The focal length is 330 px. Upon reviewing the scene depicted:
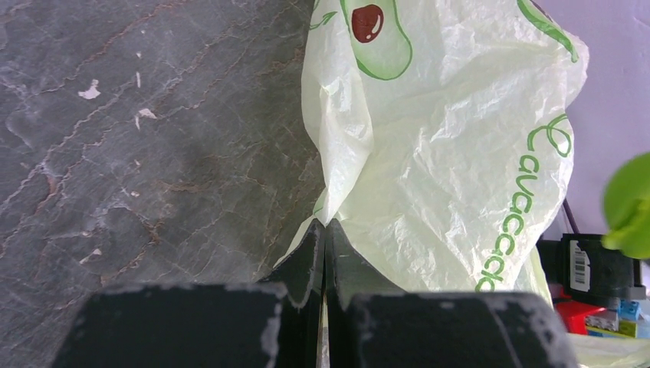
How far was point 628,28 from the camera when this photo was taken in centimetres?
49.7

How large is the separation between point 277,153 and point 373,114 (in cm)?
7.9

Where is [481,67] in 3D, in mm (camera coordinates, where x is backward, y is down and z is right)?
(-173, -62, 79)

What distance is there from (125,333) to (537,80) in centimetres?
19.8

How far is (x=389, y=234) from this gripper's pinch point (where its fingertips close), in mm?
29

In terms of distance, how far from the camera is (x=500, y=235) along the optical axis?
0.155 m

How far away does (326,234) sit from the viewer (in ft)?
0.399

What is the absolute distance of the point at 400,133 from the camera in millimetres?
168

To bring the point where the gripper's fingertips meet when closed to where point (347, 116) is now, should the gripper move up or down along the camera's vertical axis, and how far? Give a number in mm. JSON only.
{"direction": "up", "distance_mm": 51}

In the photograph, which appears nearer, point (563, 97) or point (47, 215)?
point (47, 215)

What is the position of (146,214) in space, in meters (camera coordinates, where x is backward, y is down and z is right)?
(-0.169, 0.015, -0.094)

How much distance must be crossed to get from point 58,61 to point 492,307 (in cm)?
19.2

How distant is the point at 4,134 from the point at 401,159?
0.559ft

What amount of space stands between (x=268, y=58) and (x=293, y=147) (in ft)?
0.203

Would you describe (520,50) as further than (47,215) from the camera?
Yes

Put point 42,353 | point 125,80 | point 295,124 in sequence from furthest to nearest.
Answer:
point 295,124 → point 125,80 → point 42,353

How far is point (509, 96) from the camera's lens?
0.551 feet

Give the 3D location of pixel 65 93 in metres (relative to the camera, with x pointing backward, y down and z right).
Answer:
(-0.148, -0.042, -0.120)

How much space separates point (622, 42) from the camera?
1.671 ft

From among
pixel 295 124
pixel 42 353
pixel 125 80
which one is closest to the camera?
pixel 42 353

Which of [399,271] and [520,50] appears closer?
[399,271]

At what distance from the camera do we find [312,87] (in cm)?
15.7

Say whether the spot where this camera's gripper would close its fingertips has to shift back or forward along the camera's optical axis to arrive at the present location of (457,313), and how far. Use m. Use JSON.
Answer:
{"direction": "back", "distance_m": 0.118}

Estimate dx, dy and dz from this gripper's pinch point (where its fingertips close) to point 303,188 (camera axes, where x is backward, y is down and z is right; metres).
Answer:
(-0.090, -0.016, -0.018)

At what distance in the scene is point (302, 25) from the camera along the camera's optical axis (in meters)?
0.246

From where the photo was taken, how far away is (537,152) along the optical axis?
0.160m

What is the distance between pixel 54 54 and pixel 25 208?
69mm
